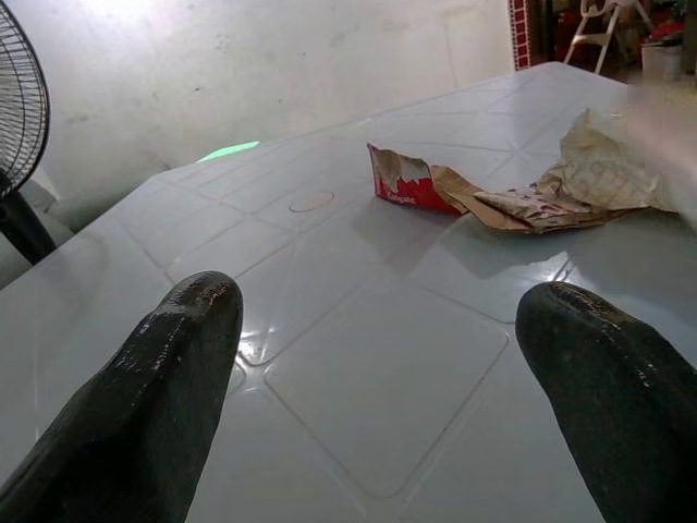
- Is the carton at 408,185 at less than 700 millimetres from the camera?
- yes
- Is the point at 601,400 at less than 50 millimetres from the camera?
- no
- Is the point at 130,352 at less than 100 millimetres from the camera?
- yes
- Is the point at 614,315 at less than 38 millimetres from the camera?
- no
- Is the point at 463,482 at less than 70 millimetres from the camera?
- no
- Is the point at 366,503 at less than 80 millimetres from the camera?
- no
